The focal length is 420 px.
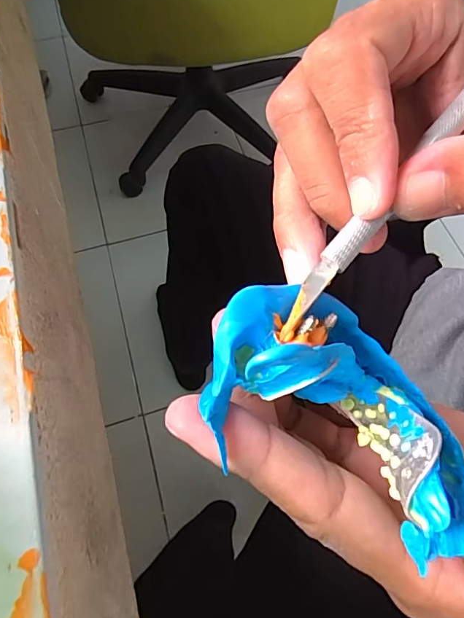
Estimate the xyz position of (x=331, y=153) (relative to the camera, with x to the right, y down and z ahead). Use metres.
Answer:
(0.029, -0.046, 0.118)

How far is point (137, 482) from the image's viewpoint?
0.824 m

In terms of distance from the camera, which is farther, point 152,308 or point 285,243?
point 152,308

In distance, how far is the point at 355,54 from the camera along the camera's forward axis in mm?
99

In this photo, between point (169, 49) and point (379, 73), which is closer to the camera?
point (379, 73)

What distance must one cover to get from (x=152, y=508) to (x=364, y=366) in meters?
0.767

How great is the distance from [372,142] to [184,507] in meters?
0.809

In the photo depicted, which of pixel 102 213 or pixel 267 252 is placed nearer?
pixel 267 252

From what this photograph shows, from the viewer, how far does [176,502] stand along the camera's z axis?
0.806 metres

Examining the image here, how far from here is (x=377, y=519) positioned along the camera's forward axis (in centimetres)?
11.2

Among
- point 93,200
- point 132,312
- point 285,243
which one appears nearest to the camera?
point 285,243

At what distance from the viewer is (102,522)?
5.12 inches

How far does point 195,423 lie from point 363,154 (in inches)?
3.16

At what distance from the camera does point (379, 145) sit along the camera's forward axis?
0.105m

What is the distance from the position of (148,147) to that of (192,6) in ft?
1.383

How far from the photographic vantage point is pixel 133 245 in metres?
1.001

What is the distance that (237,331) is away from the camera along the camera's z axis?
109mm

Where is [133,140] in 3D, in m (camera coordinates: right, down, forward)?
(-0.291, -0.502, 1.186)

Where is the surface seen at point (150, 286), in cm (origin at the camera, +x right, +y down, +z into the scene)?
(-18.5, -5.7, 95.7)

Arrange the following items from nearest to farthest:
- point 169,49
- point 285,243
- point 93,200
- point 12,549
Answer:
point 12,549
point 285,243
point 169,49
point 93,200

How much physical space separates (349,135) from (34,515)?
0.113 metres

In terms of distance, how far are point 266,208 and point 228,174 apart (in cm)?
8.2

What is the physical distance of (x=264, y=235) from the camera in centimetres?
65.1
